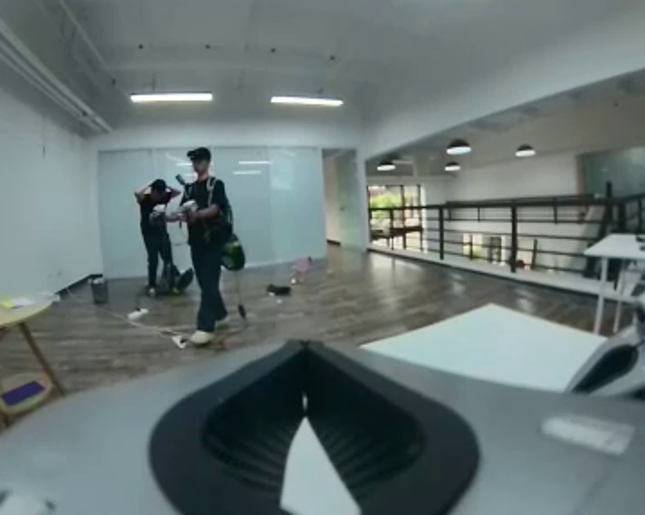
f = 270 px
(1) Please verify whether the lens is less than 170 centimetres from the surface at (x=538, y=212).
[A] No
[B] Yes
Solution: [A]
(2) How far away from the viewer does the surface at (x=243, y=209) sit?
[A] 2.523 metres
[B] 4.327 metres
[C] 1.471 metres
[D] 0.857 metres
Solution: [B]
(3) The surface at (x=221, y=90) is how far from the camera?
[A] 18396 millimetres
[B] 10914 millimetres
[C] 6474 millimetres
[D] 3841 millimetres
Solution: [D]
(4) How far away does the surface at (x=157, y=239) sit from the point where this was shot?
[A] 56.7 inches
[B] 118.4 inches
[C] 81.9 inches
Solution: [B]
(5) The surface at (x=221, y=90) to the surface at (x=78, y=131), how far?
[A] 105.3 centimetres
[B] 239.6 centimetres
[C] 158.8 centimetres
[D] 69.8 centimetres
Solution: [B]
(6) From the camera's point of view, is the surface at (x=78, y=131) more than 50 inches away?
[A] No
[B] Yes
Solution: [B]
